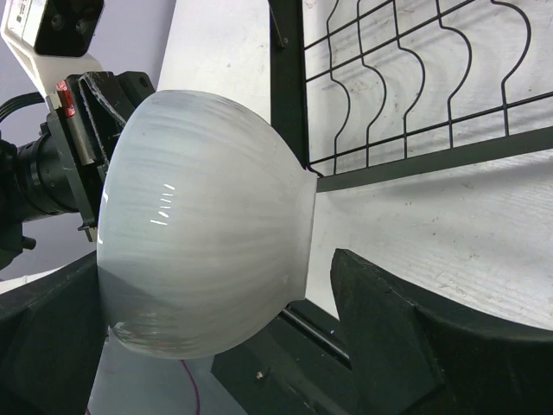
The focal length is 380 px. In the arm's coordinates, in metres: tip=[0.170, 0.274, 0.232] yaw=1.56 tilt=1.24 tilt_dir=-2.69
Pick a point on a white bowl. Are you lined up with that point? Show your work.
White bowl: at (197, 225)
Where the gripper would land, going straight down: (460, 256)
Offset right in the picture ≈ 0.024 m, after correcting for the viewing angle (in raw pixels, the point is left of the landing spot)
Offset up in the picture ≈ 0.007 m
Picture right, in the arm's axes = (cos(yaw), sin(yaw)) = (cos(1.56), sin(1.56)) = (0.011, 1.000)
Picture up, in the arm's axes = (-sin(yaw), cos(yaw)) = (-1.000, 0.011)
Move = offset right * picture right + offset up * picture up = 0.024 * (0.011, 1.000) + 0.007 * (-1.000, 0.011) = (-0.007, 0.024) m
Goal = tip + move = (0.170, 0.274) + (-0.007, 0.024) = (0.163, 0.298) m
Distance to move = sqrt((-0.007)^2 + 0.024^2) = 0.025 m
Lined up (within 0.02 m)? 0.025 >= 0.02, so no
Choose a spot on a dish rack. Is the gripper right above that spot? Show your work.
Dish rack: at (430, 86)
Where the gripper would land, going straight down: (460, 256)
Offset right in the picture ≈ -0.012 m
Offset up in the picture ≈ 0.144 m
Picture right, in the arm's axes = (cos(yaw), sin(yaw)) = (cos(1.56), sin(1.56)) = (0.011, 1.000)
Picture up, in the arm's axes = (-sin(yaw), cos(yaw)) = (-1.000, 0.011)
Move = offset right * picture right + offset up * picture up = -0.012 * (0.011, 1.000) + 0.144 * (-1.000, 0.011) = (-0.144, -0.010) m
Goal = tip + move = (0.170, 0.274) + (-0.144, -0.010) = (0.026, 0.264) m
Distance to move = sqrt((-0.144)^2 + (-0.010)^2) = 0.144 m
Lined up (within 0.02 m)? 0.144 >= 0.02, so no
